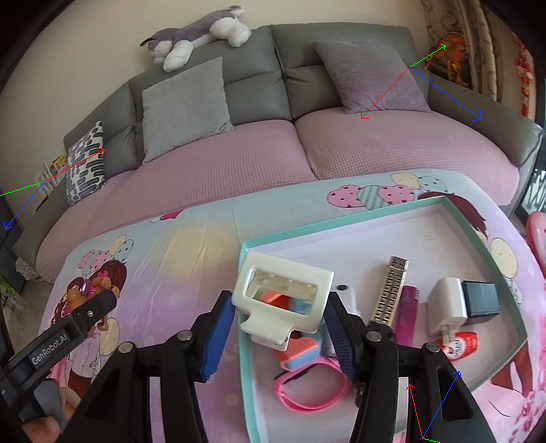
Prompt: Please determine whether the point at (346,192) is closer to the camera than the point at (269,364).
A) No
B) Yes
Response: A

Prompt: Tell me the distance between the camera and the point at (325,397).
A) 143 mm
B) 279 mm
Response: A

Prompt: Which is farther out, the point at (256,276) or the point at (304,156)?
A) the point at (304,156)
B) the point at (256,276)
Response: A

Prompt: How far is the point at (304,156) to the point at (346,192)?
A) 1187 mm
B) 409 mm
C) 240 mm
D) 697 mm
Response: C

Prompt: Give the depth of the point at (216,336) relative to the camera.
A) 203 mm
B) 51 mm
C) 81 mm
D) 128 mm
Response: C

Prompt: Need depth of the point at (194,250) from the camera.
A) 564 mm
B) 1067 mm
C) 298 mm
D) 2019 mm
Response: C

